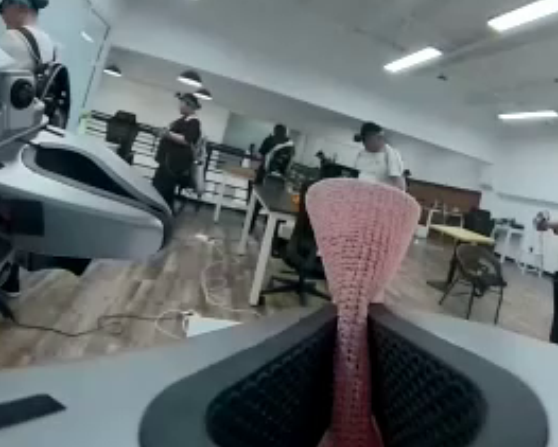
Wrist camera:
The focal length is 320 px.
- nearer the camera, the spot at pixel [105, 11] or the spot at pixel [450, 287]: spot at pixel [450, 287]
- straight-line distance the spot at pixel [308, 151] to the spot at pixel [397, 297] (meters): 3.66
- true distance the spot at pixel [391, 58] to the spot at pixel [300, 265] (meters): 4.33
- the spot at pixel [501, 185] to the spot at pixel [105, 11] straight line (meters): 7.58
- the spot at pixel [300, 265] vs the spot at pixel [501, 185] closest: spot at pixel [300, 265]
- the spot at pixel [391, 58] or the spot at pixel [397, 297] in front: spot at pixel [397, 297]
